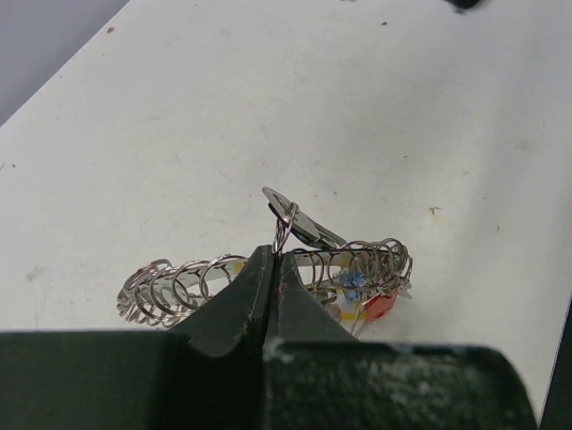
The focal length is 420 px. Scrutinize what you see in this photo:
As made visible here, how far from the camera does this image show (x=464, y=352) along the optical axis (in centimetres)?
3.3

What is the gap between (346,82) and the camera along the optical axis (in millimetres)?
451

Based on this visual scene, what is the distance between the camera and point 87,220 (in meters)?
0.44

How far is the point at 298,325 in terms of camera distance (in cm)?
8.2

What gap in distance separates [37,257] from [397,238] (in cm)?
36.0

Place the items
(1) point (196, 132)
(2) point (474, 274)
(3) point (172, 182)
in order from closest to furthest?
(2) point (474, 274), (3) point (172, 182), (1) point (196, 132)

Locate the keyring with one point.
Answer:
(163,289)

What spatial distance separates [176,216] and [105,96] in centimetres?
25.5

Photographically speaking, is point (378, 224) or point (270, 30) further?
point (270, 30)

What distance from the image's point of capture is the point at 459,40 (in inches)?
17.33

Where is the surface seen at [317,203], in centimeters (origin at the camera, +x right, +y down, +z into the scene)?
(2.9, -1.1, 37.6)

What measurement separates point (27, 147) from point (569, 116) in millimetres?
612

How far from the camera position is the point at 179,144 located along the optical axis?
0.47 meters

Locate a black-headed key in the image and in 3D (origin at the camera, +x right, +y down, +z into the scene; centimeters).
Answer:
(312,229), at (1.0, 0.6, 15.9)

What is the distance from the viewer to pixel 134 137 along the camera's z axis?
495 mm

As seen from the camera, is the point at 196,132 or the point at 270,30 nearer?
the point at 196,132

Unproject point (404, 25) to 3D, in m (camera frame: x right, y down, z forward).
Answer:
(0.137, -0.219, 0.478)

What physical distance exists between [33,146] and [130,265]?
0.887 feet

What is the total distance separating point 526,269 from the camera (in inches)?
11.72
